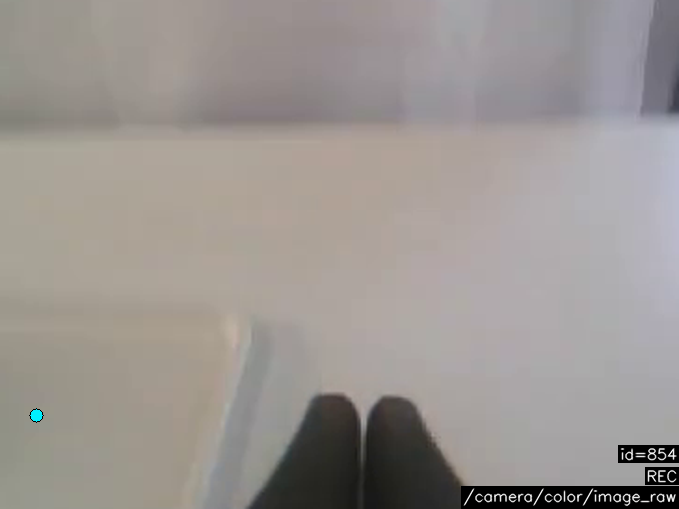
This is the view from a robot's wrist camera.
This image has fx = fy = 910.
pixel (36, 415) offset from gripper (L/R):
left 0.174 meters
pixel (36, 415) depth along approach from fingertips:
0.354 meters
